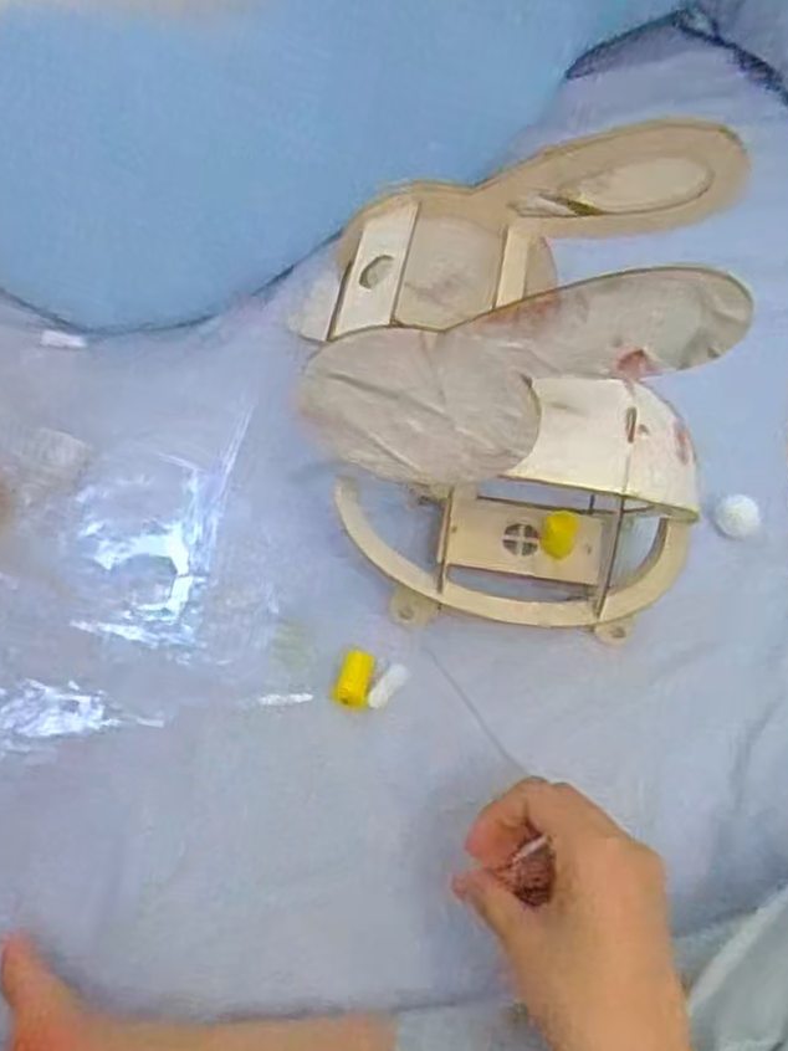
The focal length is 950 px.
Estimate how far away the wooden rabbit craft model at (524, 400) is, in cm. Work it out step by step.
Edge pixels: (612, 128), (612, 633)
Actual size ~ 26.0 cm
Apparent size = 633 - 128 = 505 px
Depth = focal length * actual size / apparent size = 950 * 26.0 / 505 = 48.9 cm
